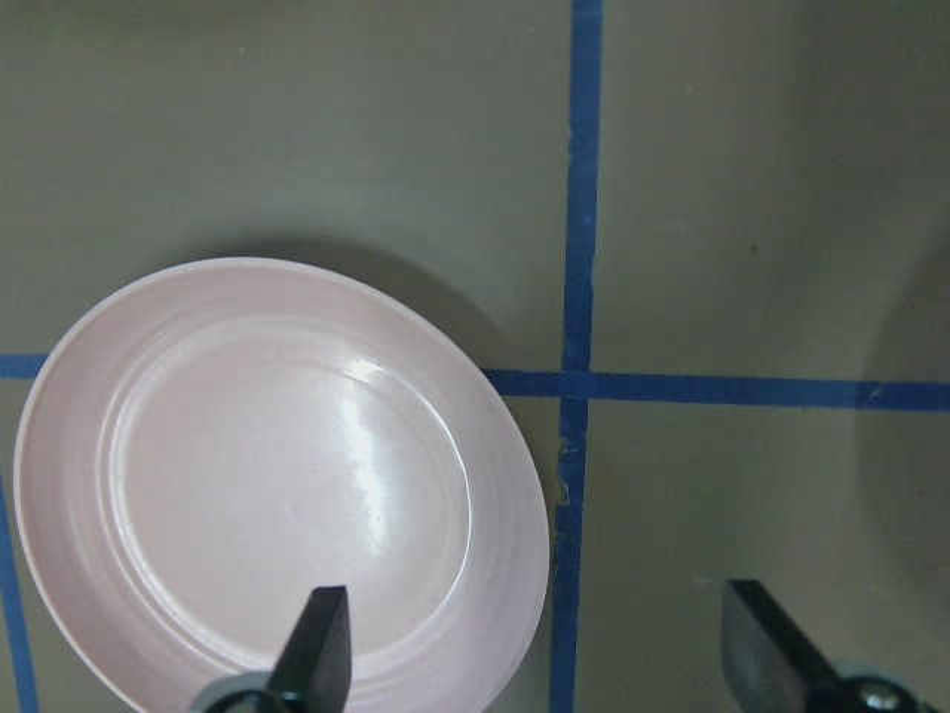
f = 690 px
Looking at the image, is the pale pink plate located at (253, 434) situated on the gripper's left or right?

left

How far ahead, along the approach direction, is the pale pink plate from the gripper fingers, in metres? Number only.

0.105

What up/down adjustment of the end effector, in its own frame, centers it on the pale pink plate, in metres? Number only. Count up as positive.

0.017

